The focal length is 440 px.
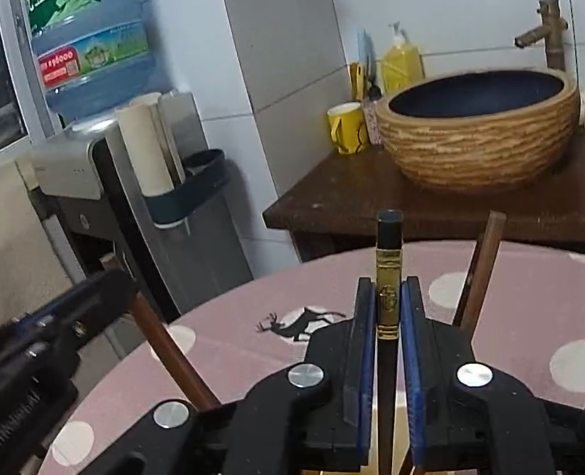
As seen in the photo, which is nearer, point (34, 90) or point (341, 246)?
point (341, 246)

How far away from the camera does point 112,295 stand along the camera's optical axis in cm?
16.3

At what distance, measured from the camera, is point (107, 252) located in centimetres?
95.2

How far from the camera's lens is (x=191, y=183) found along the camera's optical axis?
2.656 feet

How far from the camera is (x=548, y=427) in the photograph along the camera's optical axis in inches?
2.43

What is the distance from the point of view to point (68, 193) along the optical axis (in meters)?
0.837

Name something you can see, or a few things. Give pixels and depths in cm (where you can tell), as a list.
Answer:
- gold band (386,290)
- brown chopstick (482,272): 18.3 cm

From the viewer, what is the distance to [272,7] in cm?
84.4

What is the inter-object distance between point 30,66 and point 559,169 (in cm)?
121.8

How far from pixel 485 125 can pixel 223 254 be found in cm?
67.2

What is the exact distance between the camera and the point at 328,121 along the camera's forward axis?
1031 mm

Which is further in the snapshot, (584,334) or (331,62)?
(331,62)

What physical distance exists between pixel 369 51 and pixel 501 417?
1093 mm

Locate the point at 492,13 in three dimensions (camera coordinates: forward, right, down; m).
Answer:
(0.821, 0.440, -0.507)

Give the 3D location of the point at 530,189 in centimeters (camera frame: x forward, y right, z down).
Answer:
(63.4, 38.6, -7.2)

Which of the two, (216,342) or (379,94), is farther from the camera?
(379,94)

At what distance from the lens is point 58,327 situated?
0.395ft

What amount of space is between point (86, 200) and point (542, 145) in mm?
845
